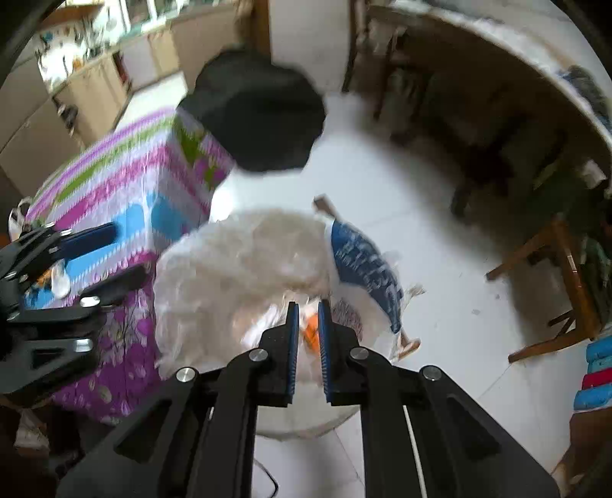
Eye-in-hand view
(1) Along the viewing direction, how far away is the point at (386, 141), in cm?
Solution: Depth: 110.3 cm.
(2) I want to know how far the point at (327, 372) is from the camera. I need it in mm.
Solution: I'd say 74 mm.
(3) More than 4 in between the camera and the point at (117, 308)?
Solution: Yes.
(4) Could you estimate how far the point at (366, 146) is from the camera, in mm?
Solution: Approximately 1074 mm.
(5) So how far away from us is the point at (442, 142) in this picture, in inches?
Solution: Around 32.9 in.
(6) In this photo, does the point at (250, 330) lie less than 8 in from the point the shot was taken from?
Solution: No.
